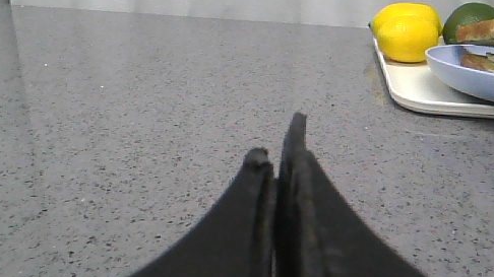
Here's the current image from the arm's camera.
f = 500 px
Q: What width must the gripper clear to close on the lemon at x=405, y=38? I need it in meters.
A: 0.07 metres.
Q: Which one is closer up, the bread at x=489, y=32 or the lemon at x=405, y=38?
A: The bread.
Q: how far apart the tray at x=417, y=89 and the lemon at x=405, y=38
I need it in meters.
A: 0.09 metres.
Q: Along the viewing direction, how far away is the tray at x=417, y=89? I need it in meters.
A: 0.51 metres.
